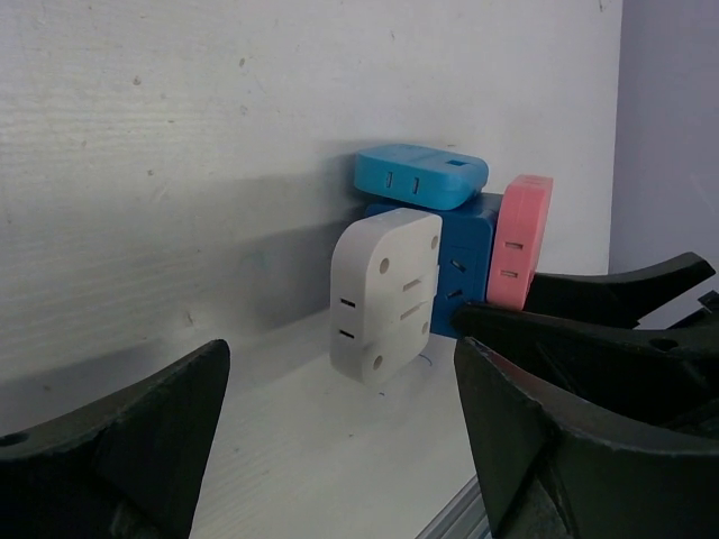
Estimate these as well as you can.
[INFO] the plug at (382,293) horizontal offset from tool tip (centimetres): 1.4 right
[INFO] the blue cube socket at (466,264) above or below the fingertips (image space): above
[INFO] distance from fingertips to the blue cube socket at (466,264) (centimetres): 7.2
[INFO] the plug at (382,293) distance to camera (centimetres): 16.0
